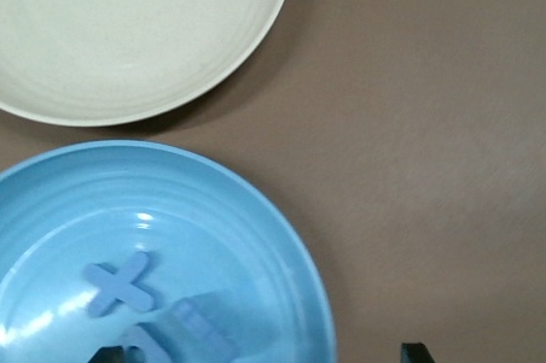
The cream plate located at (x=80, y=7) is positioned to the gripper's left.
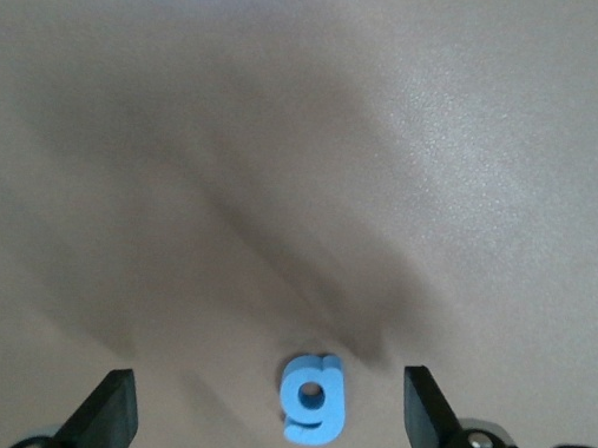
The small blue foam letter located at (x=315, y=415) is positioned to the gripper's right.
